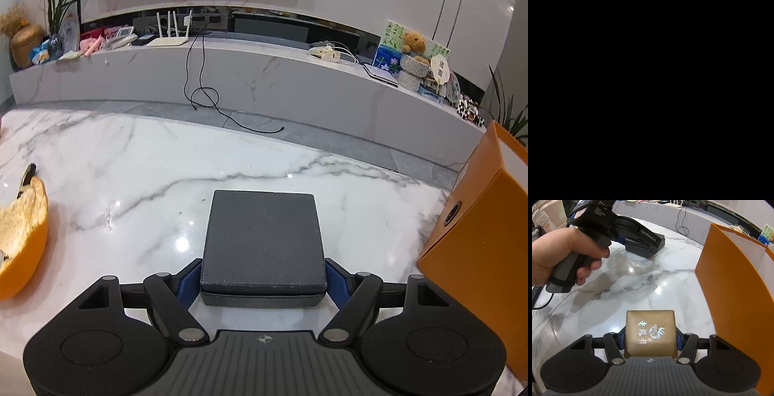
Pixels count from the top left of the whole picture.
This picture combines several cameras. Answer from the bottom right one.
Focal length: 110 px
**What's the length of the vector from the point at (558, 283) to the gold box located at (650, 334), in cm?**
13.2 centimetres.

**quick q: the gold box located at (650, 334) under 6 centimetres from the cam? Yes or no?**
No.

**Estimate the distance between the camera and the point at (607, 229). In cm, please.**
12.2 centimetres.

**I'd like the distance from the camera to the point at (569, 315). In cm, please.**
18.1 centimetres.

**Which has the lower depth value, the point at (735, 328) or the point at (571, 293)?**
The point at (735, 328).

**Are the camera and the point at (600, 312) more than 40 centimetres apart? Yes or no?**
No.

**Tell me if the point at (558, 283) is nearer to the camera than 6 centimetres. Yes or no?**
No.

